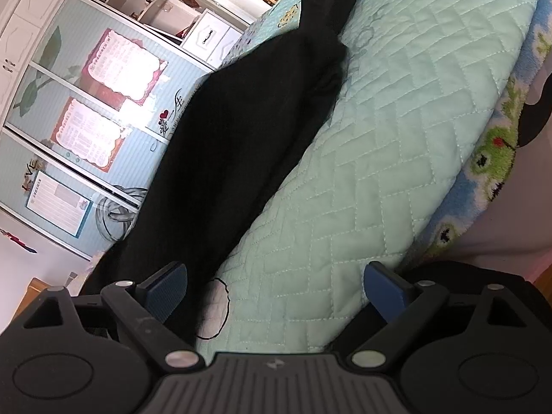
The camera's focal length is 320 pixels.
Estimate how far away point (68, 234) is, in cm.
260.7
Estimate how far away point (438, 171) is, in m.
0.153
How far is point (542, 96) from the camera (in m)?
0.163
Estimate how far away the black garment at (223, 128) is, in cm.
27.8
